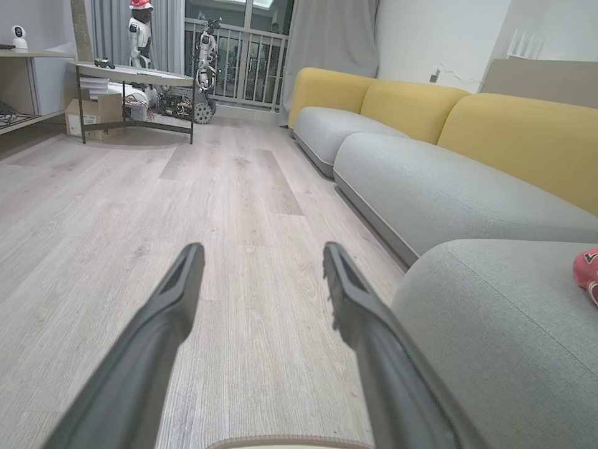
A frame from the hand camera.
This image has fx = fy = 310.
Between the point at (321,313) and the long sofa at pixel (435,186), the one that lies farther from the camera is the long sofa at pixel (435,186).
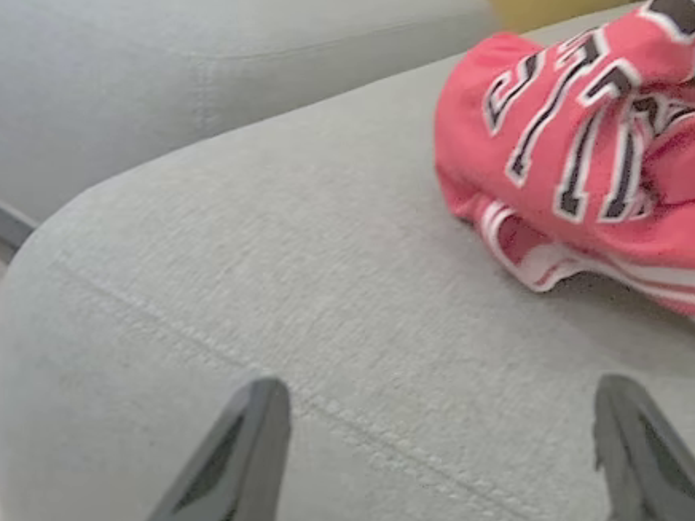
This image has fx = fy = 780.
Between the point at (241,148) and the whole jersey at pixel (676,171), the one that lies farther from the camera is the point at (241,148).
